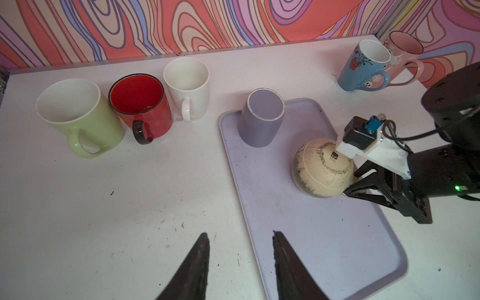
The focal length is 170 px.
Question: Assuming the fingertips can cover 19 cm in a straight line, is the black handle too far for them to reach?
Answer: Yes.

Question: I'm trying to figure out which is farther from the gripper's fingertips, the red mug near (137, 98) or the lavender tray near (339, 233). Which is it?
Answer: The red mug.

Question: The white mug near (185, 72) stays put; if you carried the lavender tray near (339, 233) there, would you move it right or left across the image?
Answer: Left.

Question: To bring the white mug near (185, 72) over to the lavender tray near (339, 233), does the robot need to move it down or up in the image?
Answer: Down.

